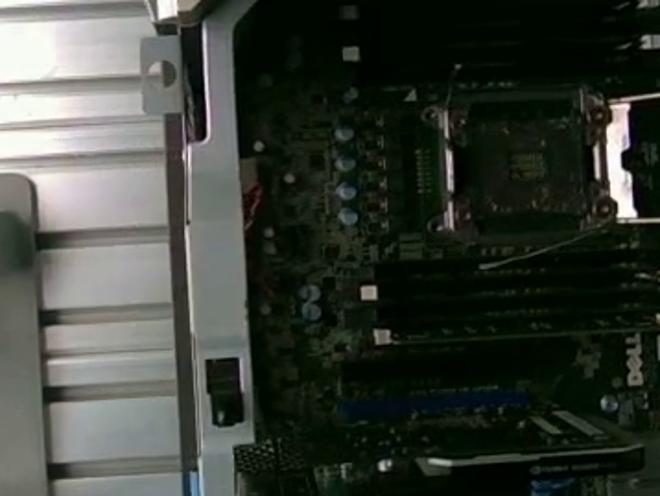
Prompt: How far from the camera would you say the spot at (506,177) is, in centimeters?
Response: That's 37.6 cm.

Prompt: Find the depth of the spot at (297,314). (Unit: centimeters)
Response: Around 36.5 cm.

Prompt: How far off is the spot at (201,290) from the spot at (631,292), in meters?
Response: Approximately 0.256 m.

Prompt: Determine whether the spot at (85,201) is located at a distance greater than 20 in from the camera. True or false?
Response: False

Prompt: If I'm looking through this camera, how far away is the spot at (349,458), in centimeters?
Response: It's about 31.7 cm away.

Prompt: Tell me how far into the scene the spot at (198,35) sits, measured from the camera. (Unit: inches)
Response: Looks like 8.7 in.

